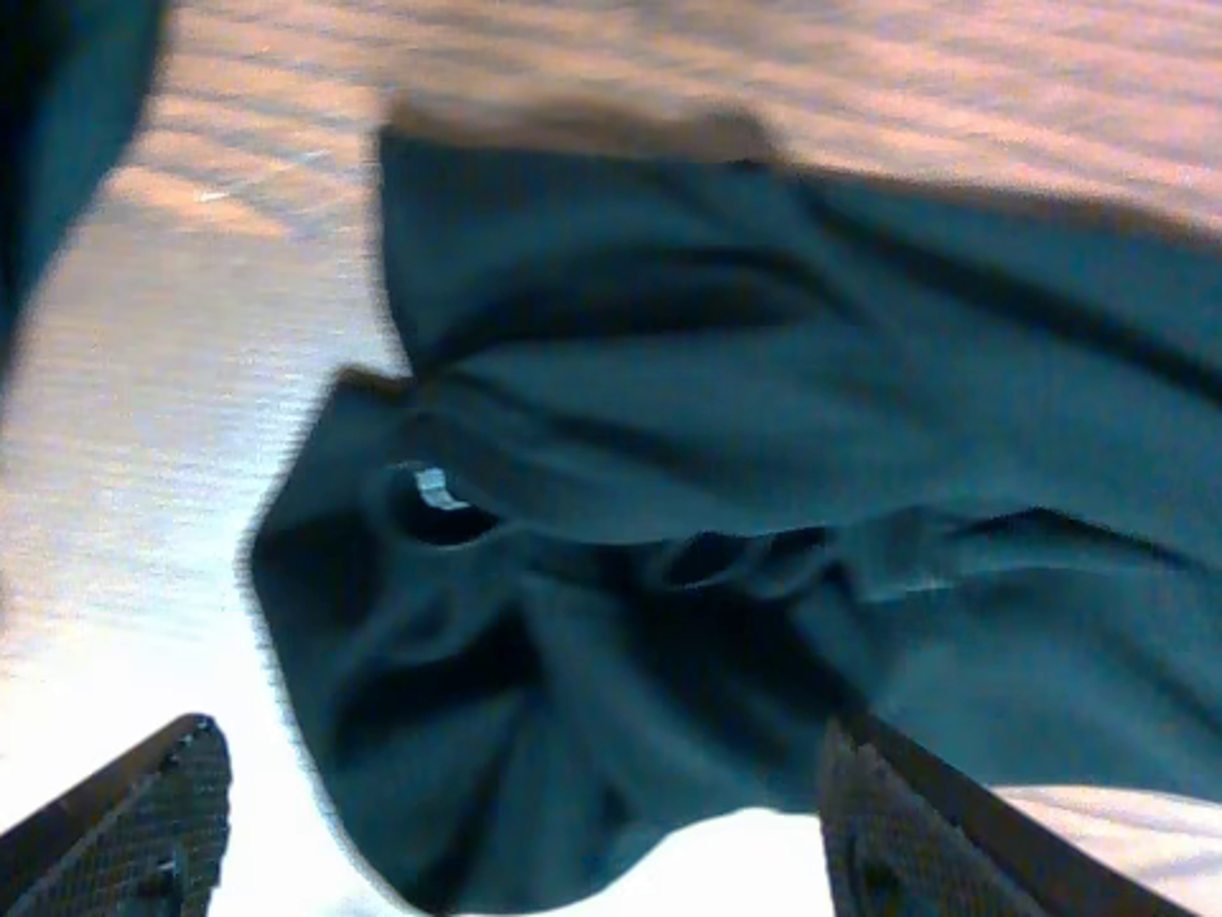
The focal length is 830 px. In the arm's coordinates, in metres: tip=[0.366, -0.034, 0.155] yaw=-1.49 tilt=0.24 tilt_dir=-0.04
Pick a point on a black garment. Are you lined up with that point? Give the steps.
Black garment: pixel (836, 444)
Spot straight below the gripper: (489, 509)
Error right in the picture ≈ 0.084 m
Error up in the picture ≈ 0.013 m
Picture right, in the arm's axes = (cos(yaw), sin(yaw)) = (cos(-1.49), sin(-1.49)) = (0.081, -0.997)
Picture up, in the arm's axes = (-sin(yaw), cos(yaw)) = (0.997, 0.081)
Move = error right × picture right + error up × picture up = 0.084 × (0.081, -0.997) + 0.013 × (0.997, 0.081) = (0.020, -0.083) m
New position = tip + move = (0.366, -0.034) + (0.020, -0.083) = (0.386, -0.117) m
Length of the move = √(0.020² + (-0.083)²) = 0.085 m
Lined up (within 0.02 m)? 0.085 ≥ 0.02, so no
